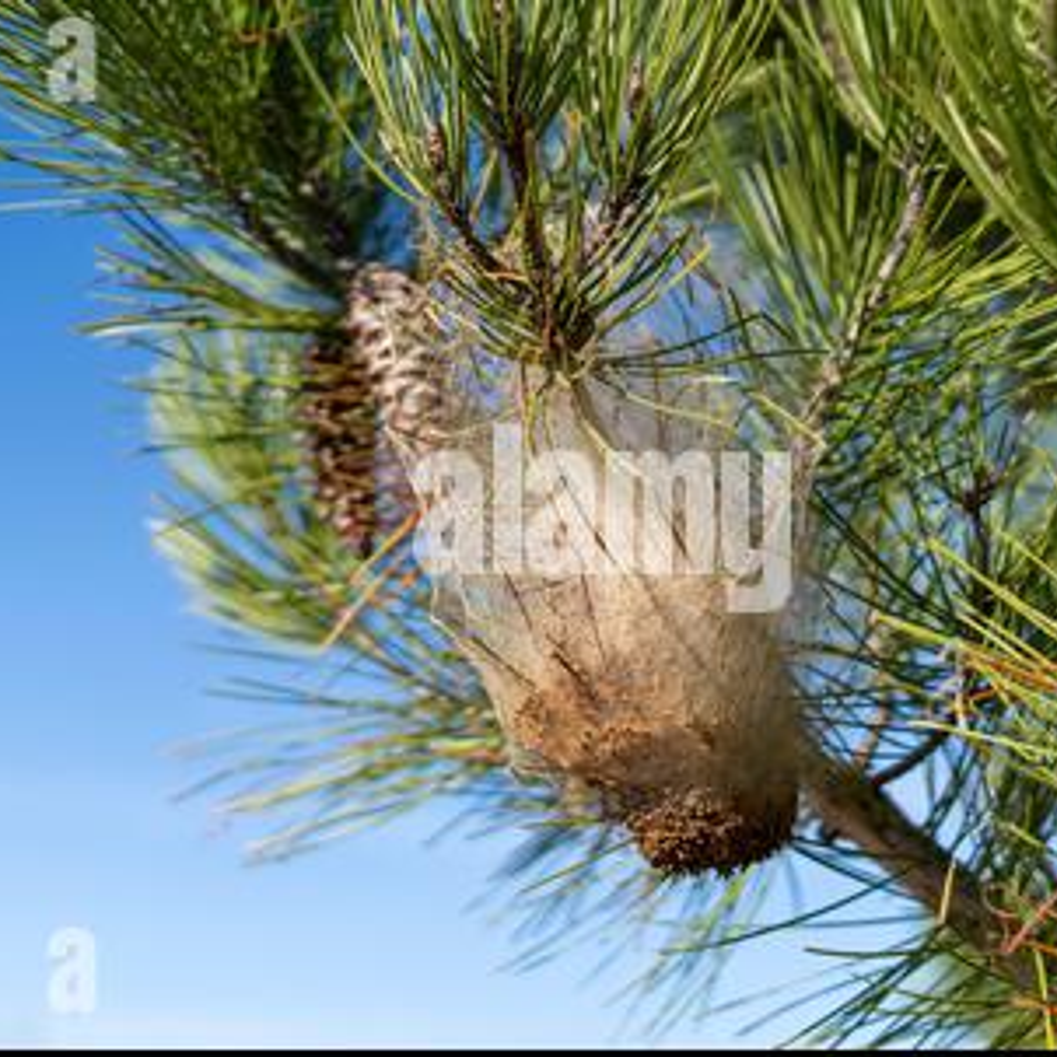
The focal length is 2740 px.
I'd like the distance from the camera to the pine cone at (x=372, y=404). Measure in inches. Answer: about 32.5 inches
I'd like the distance from the camera to the spot at pixel (x=498, y=33). Measure in inches. Answer: about 24.4 inches
Checking: how far is the caterpillar nest from my camera right now in inches? Answer: about 26.1 inches
What's the camera depth reading for the spot at pixel (x=204, y=309) in inches? Answer: about 32.1 inches
